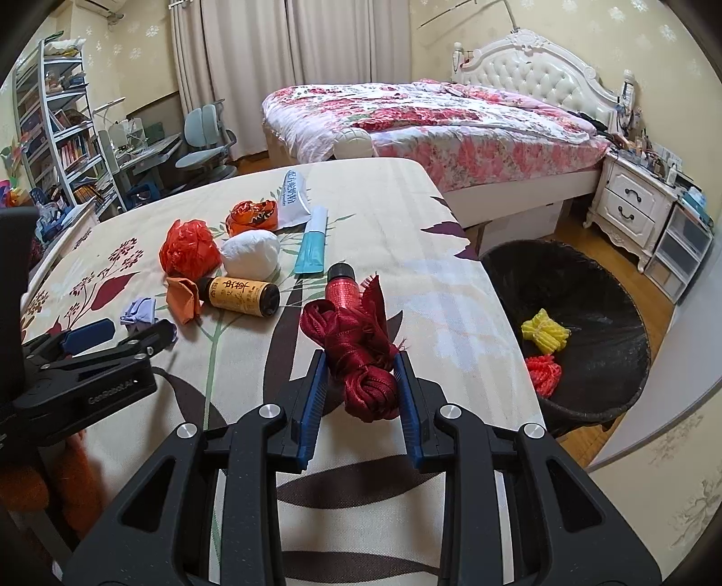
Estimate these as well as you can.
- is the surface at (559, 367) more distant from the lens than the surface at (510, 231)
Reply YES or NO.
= NO
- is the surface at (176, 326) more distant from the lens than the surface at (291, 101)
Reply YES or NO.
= NO
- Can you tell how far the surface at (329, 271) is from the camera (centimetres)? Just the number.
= 19.8
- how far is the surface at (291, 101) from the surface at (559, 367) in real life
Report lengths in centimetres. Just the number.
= 185.7
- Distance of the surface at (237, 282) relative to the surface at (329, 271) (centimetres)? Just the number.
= 6.7
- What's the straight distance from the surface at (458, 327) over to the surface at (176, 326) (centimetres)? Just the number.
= 21.4
